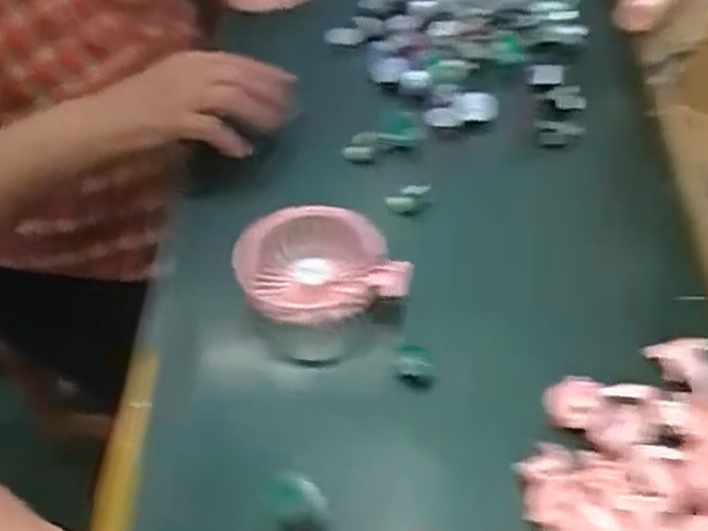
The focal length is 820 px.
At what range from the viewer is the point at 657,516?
1.344 feet

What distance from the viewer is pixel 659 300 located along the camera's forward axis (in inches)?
22.02

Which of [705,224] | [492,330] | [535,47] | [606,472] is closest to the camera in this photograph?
[606,472]

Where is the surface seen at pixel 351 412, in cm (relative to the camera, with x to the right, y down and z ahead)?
(-0.3, 18.6, 103.5)

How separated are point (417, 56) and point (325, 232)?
0.226m

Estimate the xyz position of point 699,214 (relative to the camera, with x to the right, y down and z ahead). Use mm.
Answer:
(231, -34, 556)

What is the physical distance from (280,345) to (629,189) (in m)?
0.560

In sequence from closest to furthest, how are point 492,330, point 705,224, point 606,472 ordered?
point 606,472
point 705,224
point 492,330

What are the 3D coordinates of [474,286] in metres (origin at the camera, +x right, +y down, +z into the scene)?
(0.091, 0.016, 0.624)

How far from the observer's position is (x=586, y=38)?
0.711m

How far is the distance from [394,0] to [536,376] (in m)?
0.371

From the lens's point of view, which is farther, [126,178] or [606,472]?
[126,178]

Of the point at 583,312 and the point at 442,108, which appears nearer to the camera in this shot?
the point at 583,312

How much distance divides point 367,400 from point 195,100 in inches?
20.69

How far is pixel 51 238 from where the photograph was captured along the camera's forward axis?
0.813 metres

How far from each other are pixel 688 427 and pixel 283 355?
65.9 cm

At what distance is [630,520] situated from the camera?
41.2 cm

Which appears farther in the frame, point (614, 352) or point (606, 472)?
point (614, 352)

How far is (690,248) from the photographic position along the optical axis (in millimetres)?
554

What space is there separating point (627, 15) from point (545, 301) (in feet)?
0.872

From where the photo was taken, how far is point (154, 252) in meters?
0.846

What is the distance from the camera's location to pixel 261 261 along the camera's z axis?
544mm

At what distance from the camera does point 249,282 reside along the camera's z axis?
55.0 cm
